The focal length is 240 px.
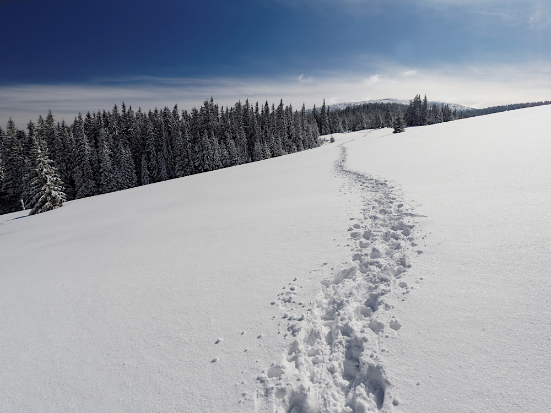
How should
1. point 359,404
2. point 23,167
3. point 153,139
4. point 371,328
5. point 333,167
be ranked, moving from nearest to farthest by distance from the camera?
point 359,404 → point 371,328 → point 333,167 → point 23,167 → point 153,139

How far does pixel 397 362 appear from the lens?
10.3ft

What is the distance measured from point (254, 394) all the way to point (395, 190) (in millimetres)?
9345

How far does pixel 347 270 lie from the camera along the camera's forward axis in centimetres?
529

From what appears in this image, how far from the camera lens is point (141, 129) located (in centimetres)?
5412

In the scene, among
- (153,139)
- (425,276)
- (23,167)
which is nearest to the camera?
(425,276)

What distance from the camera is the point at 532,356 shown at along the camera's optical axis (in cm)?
284

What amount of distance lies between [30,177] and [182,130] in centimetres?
2682

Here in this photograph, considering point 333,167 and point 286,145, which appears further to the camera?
point 286,145

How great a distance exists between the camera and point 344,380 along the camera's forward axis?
3170 millimetres

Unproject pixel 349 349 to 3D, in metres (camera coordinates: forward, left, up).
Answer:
(3.55, -1.09, -2.10)

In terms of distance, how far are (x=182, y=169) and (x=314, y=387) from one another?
5074 centimetres

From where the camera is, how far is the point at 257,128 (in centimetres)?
5556

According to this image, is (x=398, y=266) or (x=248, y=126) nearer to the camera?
(x=398, y=266)

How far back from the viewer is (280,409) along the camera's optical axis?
2.84 m

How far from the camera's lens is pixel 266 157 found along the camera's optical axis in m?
51.1

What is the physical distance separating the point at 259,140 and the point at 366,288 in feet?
174

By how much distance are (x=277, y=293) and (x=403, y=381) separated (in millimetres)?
2455

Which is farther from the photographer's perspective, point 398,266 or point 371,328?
point 398,266

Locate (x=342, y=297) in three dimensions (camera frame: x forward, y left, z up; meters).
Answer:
(4.54, -1.26, -1.72)

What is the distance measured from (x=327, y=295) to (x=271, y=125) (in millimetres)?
57249

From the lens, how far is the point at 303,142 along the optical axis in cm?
6384

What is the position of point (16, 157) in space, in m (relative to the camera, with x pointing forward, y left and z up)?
(40.38, 43.39, 8.16)
